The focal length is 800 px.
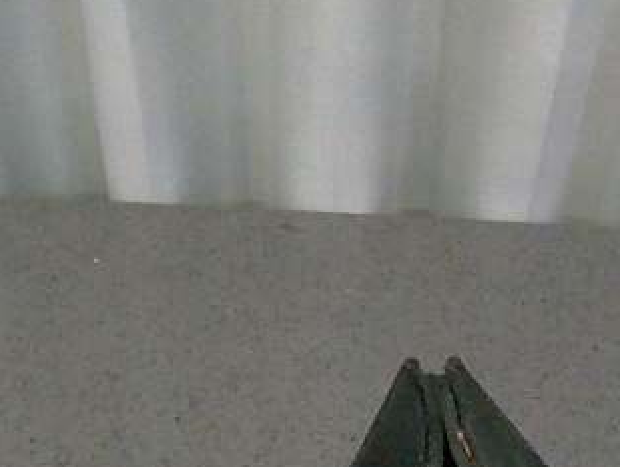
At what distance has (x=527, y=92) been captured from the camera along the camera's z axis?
0.556 metres

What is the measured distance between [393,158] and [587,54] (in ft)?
0.519

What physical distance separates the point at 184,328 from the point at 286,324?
6.3 cm

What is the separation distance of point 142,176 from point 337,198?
0.493ft

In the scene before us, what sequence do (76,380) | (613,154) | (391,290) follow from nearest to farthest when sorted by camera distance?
(76,380)
(391,290)
(613,154)

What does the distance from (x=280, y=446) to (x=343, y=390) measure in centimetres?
5.5

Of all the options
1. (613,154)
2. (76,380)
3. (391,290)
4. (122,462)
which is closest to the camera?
(122,462)

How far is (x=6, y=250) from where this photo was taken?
569 millimetres

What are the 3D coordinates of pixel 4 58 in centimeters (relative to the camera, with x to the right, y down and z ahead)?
(-22.6, -13.0, 59.8)

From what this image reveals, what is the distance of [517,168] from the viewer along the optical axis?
59.2 cm

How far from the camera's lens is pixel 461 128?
0.592 metres

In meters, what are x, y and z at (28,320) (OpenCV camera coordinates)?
(-0.174, 0.054, 0.502)

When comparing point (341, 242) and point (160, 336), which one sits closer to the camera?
point (160, 336)

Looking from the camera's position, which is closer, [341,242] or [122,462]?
[122,462]

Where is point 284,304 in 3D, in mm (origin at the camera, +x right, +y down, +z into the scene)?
(-16, 46, 525)

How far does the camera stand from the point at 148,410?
439 millimetres

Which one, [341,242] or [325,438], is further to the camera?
[341,242]

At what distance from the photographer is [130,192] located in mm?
627

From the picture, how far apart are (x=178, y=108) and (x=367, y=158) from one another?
0.146 m

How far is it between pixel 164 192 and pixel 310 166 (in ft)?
0.385

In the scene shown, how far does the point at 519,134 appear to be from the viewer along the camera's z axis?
0.575 metres

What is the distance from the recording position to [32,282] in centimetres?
53.7

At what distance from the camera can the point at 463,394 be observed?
0.089 meters
